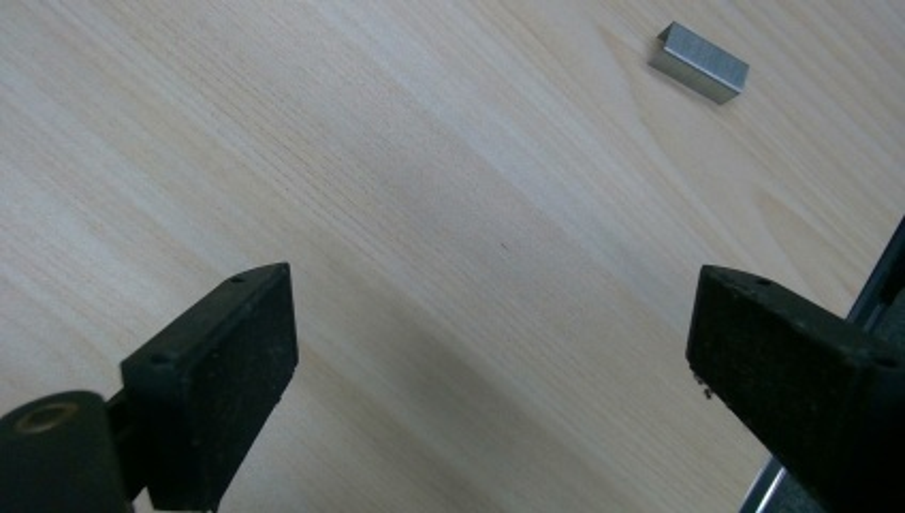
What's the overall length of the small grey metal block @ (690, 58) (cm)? Roughly 3.4 centimeters
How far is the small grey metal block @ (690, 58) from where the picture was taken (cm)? Roughly 16.4 centimeters
